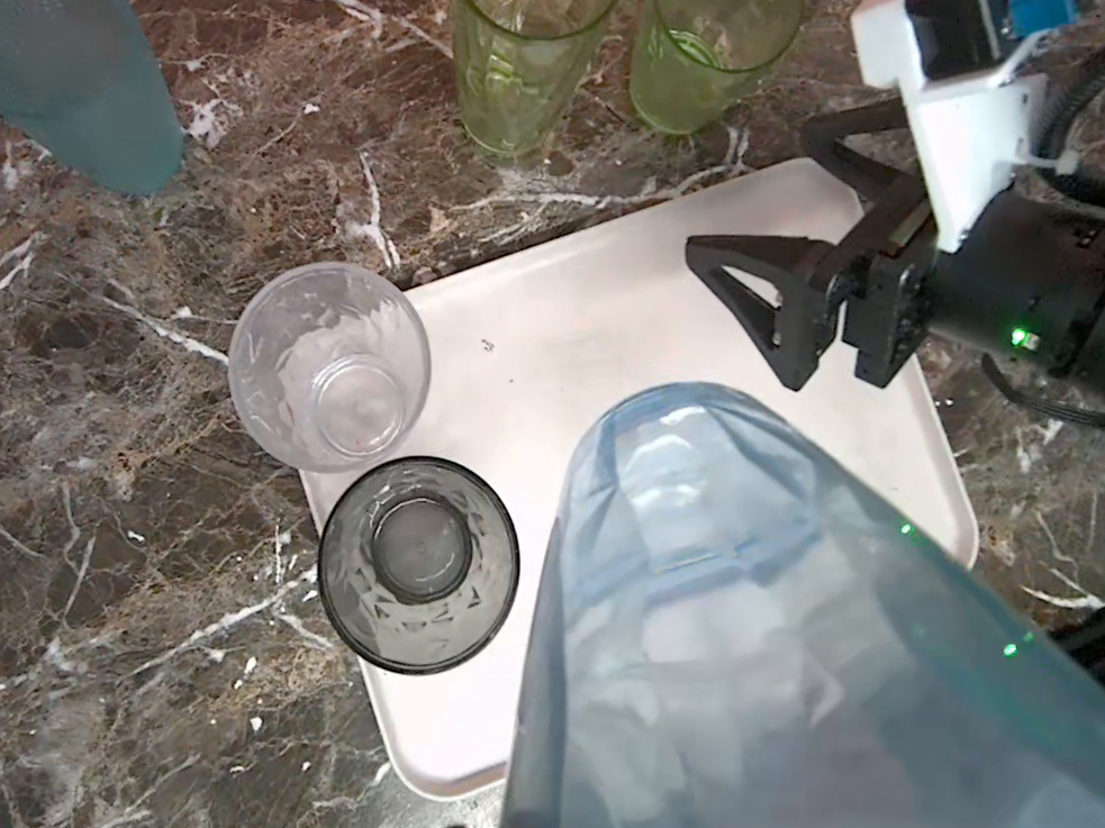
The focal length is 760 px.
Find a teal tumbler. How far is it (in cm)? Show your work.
Position in the image: (55, 54)
Endpoints: (23, 132), (131, 7)
Span in the image = √((131 - 23)² + (132 - 7)²) = 165 px
Actual span ≈ 7.4 cm
Distance from the camera = focal length · actual span / span in the image = 760 · 7.4 / 165 = 34.1 cm
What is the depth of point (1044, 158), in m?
0.26
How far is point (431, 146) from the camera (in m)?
0.48
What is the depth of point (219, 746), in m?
0.43
